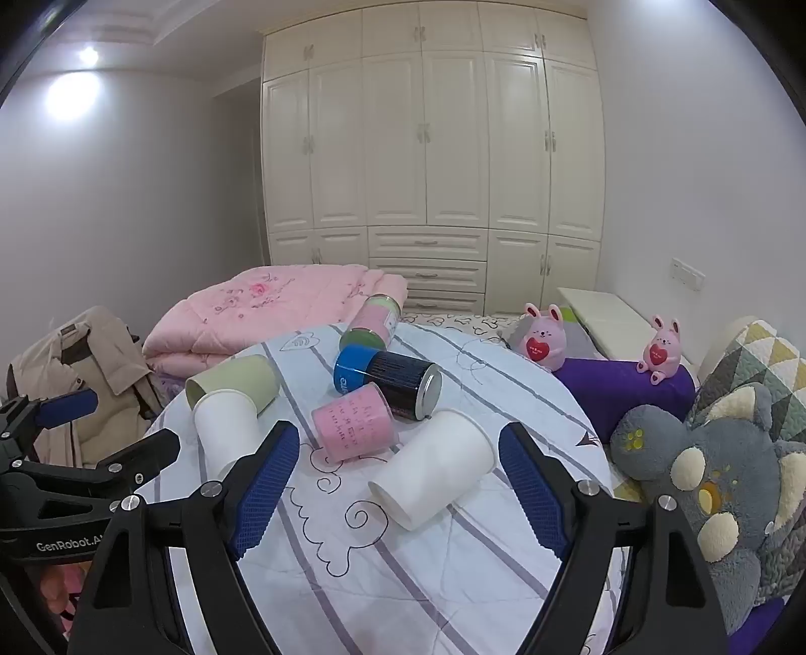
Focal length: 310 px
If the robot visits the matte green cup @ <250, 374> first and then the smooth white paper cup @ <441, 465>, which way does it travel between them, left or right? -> right
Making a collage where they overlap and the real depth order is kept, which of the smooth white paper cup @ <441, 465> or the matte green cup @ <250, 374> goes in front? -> the smooth white paper cup
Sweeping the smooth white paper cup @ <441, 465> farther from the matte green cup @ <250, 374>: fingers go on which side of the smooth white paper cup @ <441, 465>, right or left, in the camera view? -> left
